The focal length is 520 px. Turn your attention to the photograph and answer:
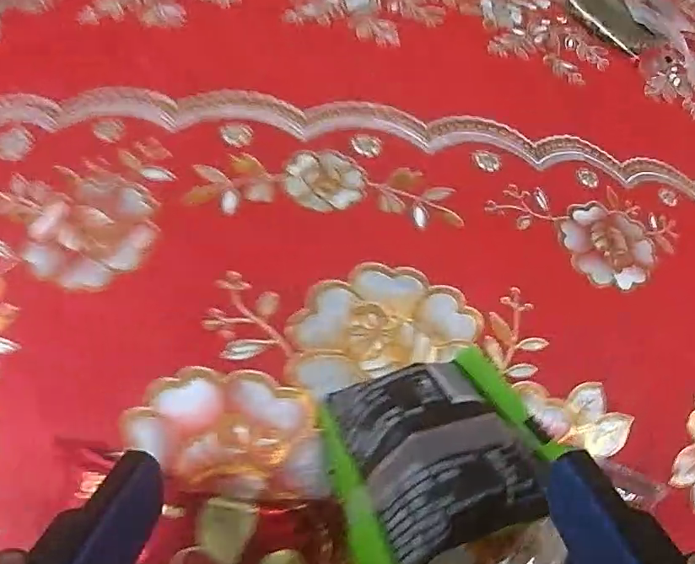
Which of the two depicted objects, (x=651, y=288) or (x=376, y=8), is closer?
(x=651, y=288)

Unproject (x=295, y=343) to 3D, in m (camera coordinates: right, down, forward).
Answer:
(-0.016, 0.019, 0.157)

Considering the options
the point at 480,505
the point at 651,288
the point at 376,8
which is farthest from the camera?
the point at 376,8

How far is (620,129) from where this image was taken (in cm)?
22.9

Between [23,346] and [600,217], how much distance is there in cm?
22.4

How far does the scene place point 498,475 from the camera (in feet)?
0.359

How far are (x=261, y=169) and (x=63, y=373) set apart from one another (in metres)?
0.098

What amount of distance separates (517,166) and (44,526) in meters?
0.216

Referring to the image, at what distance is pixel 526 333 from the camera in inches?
6.72

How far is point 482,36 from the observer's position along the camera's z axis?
0.792 feet

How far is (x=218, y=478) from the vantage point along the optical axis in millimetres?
136

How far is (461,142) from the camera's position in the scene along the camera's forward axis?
0.204 m

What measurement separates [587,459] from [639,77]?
256mm

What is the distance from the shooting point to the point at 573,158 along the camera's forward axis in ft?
0.696

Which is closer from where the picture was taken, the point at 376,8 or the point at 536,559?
the point at 536,559

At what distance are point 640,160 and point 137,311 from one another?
0.233 meters

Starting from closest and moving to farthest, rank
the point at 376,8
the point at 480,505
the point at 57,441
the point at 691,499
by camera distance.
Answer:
the point at 480,505 < the point at 57,441 < the point at 691,499 < the point at 376,8

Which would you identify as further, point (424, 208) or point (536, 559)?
point (424, 208)

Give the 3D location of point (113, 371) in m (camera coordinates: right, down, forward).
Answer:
(-0.071, 0.026, 0.143)

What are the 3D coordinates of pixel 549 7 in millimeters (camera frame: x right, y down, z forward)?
(124, -172, 271)

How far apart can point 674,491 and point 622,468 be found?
0.029m

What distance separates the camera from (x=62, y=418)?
0.134m

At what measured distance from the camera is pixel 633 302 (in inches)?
7.27
